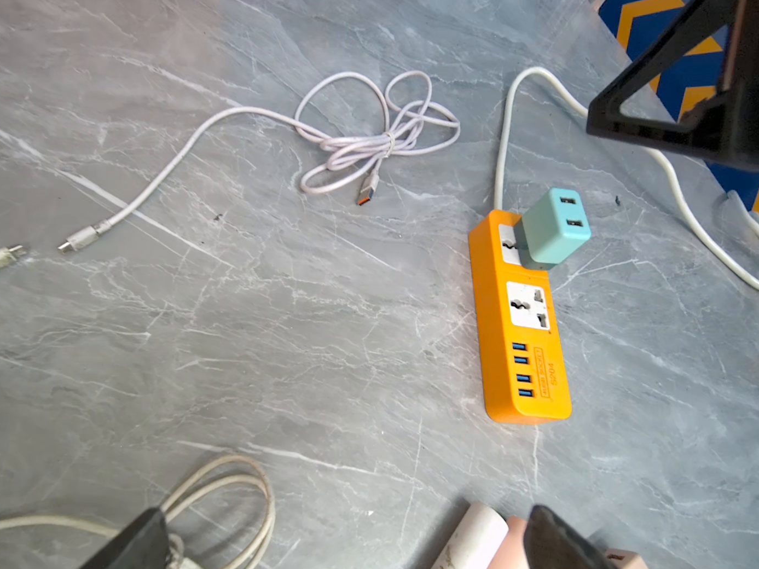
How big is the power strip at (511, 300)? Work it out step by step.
Actual size: about 16.0 cm
Opposite edges: (497, 210), (531, 424)
Apparent size = sqrt((531 - 497)^2 + (424 - 210)^2) = 217 px
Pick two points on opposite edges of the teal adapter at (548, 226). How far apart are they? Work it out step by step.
Actual size: about 4.3 cm
Opposite edges: (531, 207), (571, 253)
Apparent size = sqrt((571 - 531)^2 + (253 - 207)^2) = 61 px
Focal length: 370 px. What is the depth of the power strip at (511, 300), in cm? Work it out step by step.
Depth = focal length * actual size / apparent size = 370 * 16.0 / 217 = 27.3 cm
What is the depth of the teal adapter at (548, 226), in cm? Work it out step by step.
Depth = focal length * actual size / apparent size = 370 * 4.3 / 61 = 26.1 cm
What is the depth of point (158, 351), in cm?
23.1
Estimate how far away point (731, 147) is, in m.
0.125
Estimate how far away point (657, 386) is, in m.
0.324
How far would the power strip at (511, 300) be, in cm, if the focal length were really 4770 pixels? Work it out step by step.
Depth = focal length * actual size / apparent size = 4770 * 16.0 / 217 = 351.7 cm
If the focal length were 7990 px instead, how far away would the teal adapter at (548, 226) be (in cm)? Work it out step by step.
Depth = focal length * actual size / apparent size = 7990 * 4.3 / 61 = 563.2 cm
